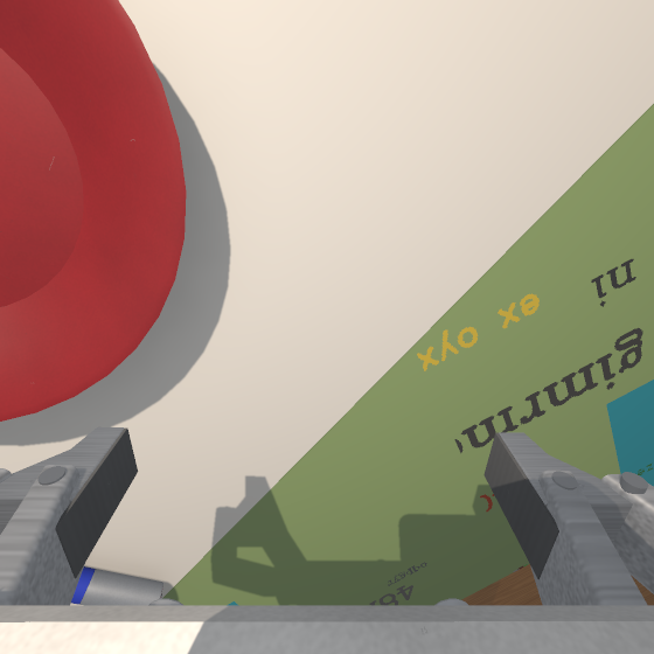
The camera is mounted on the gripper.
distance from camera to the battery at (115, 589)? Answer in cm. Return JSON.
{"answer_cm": 17.8}
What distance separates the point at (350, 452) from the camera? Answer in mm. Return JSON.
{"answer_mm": 188}
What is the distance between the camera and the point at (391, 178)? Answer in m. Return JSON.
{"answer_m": 0.145}
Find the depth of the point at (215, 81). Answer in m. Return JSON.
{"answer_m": 0.124}
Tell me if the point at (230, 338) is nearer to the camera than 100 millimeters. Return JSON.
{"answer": false}
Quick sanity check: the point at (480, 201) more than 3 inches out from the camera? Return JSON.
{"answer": true}
